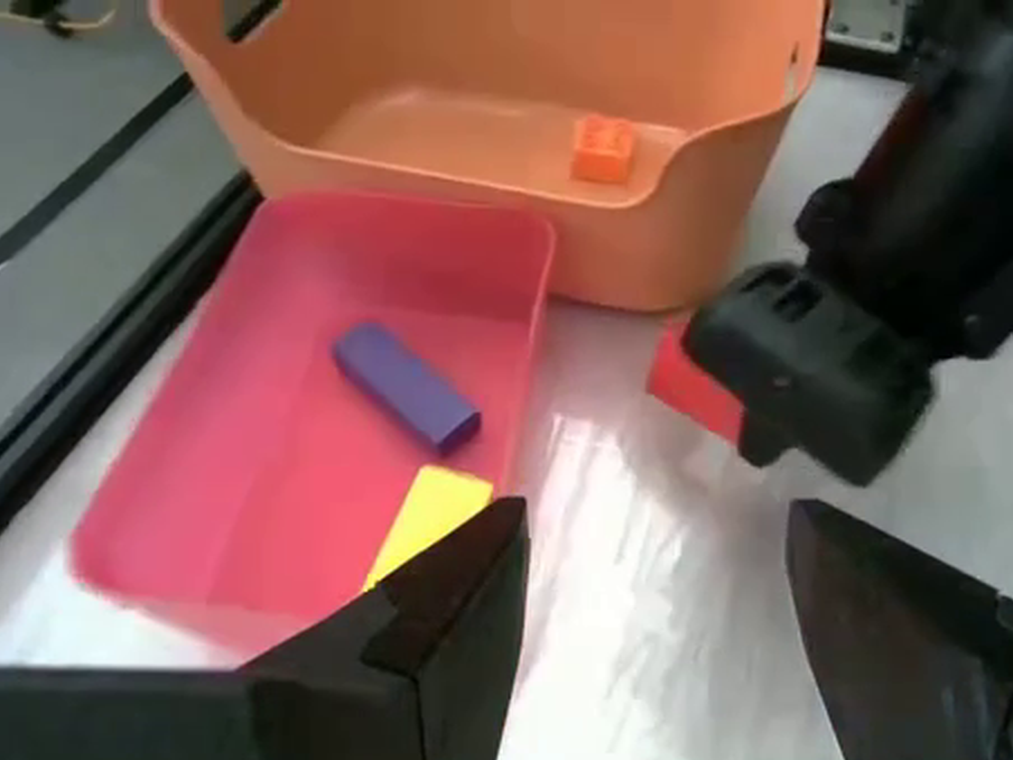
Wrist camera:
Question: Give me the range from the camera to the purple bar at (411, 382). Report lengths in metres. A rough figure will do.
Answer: approx. 0.31 meters

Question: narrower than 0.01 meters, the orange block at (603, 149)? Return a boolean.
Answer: false

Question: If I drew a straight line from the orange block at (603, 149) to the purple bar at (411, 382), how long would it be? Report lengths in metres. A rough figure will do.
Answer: approx. 0.19 meters

